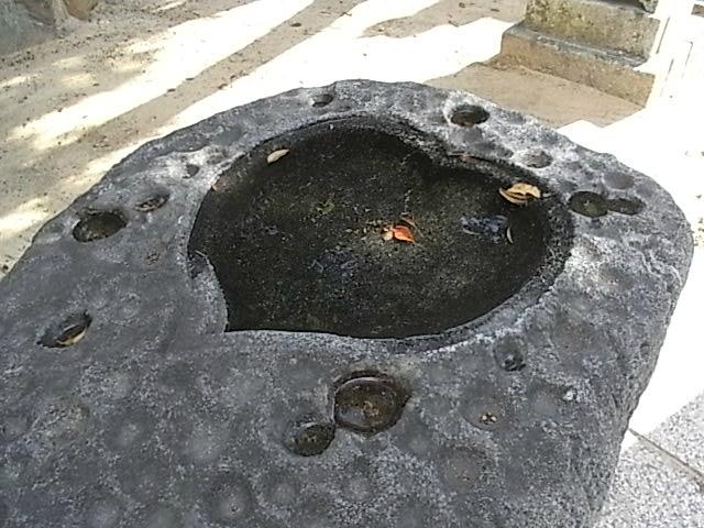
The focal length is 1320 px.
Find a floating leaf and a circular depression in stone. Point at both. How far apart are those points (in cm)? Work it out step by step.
Floating leaf: pixel (520, 193), depth ≈ 169.2 cm
Circular depression in stone: pixel (347, 243), depth ≈ 182.7 cm
Offset across the image ≈ 23.2 cm
Depth offset = 182.7 - 169.2 = 13.5 cm
Distance = √(offset across the image² + depth offset²) = √(23.2² + 13.5²) = 26.8 cm
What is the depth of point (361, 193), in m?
1.853
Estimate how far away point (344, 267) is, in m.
1.810
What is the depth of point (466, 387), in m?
1.424
